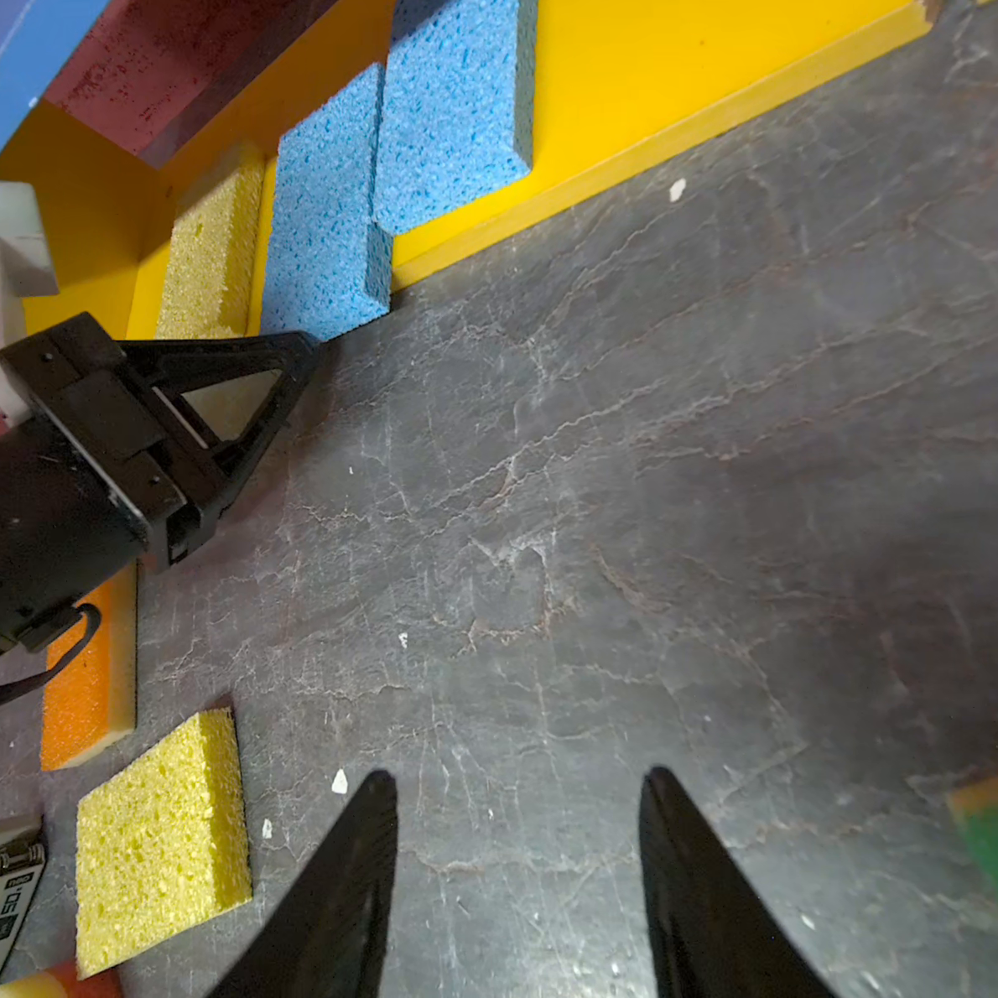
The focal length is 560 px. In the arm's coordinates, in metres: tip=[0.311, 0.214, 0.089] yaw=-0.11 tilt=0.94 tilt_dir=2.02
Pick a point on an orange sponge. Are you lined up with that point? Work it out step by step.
Orange sponge: at (91, 692)
Going straight down, the gripper lands at: (676, 754)
Error right in the picture: about -0.319 m
Error up in the picture: about 0.005 m
Picture right, in the arm's axes = (cos(yaw), sin(yaw)) = (cos(-0.11), sin(-0.11)) = (0.994, -0.110)
Picture up, in the arm's axes = (-sin(yaw), cos(yaw)) = (0.110, 0.994)
Move = error right * picture right + error up * picture up = -0.319 * (0.994, -0.110) + 0.005 * (0.110, 0.994) = (-0.317, 0.040) m
New position = tip + move = (0.311, 0.214) + (-0.317, 0.040) = (-0.006, 0.254) m
Distance to move = sqrt((-0.317)^2 + 0.040^2) = 0.320 m
Lined up (within 0.02 m)? 0.320 >= 0.02, so no
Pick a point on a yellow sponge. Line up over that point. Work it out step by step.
Yellow sponge: at (163, 853)
Going straight down, the gripper lands at: (676, 754)
Error right in the picture: about -0.228 m
Error up in the picture: about -0.055 m
Picture right, in the arm's axes = (cos(yaw), sin(yaw)) = (cos(-0.11), sin(-0.11)) = (0.994, -0.110)
Picture up, in the arm's axes = (-sin(yaw), cos(yaw)) = (0.110, 0.994)
Move = error right * picture right + error up * picture up = -0.228 * (0.994, -0.110) + (-0.055) * (0.110, 0.994) = (-0.233, -0.030) m
New position = tip + move = (0.311, 0.214) + (-0.233, -0.030) = (0.078, 0.184) m
Distance to move = sqrt((-0.233)^2 + (-0.030)^2) = 0.235 m
Lined up already (within 0.02 m)? 0.235 >= 0.02, so no
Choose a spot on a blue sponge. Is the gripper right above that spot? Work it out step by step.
Blue sponge: at (460, 73)
Going straight down, the gripper lands at: (676, 754)
Error right in the picture: about -0.060 m
Error up in the picture: about 0.239 m
Picture right, in the arm's axes = (cos(yaw), sin(yaw)) = (cos(-0.11), sin(-0.11)) = (0.994, -0.110)
Picture up, in the arm's axes = (-sin(yaw), cos(yaw)) = (0.110, 0.994)
Move = error right * picture right + error up * picture up = -0.060 * (0.994, -0.110) + 0.239 * (0.110, 0.994) = (-0.033, 0.244) m
New position = tip + move = (0.311, 0.214) + (-0.033, 0.244) = (0.278, 0.458) m
Distance to move = sqrt((-0.033)^2 + 0.244^2) = 0.246 m
Lined up (within 0.02 m)? 0.246 >= 0.02, so no
